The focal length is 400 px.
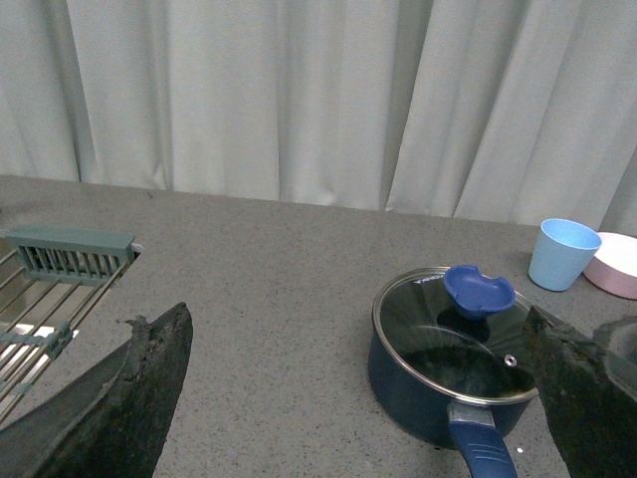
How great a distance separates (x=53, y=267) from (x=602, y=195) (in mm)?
928

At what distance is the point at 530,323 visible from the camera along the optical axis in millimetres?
97

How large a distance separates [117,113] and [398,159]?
1.573 ft

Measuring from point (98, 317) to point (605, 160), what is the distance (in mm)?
784

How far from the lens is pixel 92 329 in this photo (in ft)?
1.501

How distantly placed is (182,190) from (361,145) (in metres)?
0.346

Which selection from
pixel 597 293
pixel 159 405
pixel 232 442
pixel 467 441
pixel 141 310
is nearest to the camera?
pixel 159 405

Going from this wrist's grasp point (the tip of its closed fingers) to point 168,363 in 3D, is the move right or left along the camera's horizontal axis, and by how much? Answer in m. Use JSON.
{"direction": "left", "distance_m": 0.042}

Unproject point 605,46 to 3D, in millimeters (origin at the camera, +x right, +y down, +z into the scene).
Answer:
(408, -282, 559)

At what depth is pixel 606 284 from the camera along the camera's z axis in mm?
561

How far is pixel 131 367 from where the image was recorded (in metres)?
0.073

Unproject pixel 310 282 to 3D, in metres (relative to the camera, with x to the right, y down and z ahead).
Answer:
(-0.011, 0.050, 0.547)

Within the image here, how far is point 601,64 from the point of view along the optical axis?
22.42 inches

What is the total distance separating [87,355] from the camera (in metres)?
0.425

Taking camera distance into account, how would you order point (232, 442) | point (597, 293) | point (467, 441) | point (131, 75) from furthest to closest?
1. point (131, 75)
2. point (597, 293)
3. point (232, 442)
4. point (467, 441)

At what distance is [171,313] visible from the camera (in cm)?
9.1

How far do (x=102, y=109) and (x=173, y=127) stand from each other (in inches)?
4.67

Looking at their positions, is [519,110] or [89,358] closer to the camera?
[89,358]

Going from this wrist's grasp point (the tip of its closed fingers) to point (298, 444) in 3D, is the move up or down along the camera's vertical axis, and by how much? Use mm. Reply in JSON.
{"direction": "down", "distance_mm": 160}

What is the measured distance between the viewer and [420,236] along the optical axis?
662mm

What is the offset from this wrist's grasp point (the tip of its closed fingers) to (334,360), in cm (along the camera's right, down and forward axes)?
(0.8, 10.7, 33.2)

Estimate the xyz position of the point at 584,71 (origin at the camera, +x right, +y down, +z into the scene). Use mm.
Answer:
(392, -256, 578)

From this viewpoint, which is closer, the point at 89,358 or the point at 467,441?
the point at 467,441

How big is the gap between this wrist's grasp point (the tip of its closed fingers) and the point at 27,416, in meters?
0.069

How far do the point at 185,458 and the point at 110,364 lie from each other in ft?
1.041

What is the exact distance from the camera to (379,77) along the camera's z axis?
1.950ft

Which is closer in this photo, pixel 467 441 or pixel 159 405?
pixel 159 405
